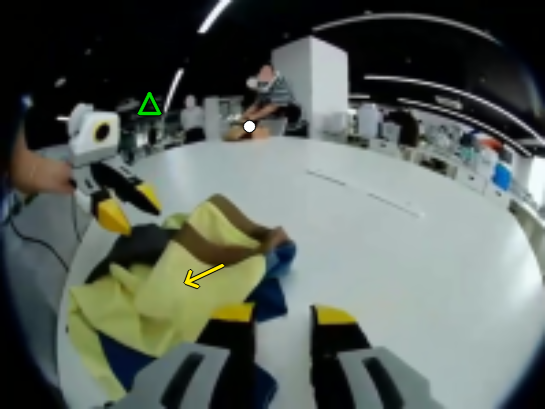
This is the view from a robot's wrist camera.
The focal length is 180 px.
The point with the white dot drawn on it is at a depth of 118.2 centimetres.
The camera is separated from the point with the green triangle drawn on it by 375.4 centimetres.
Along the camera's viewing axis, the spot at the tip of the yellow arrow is 10.3 centimetres out.
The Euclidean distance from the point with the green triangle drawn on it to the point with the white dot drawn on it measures 563.8 centimetres.
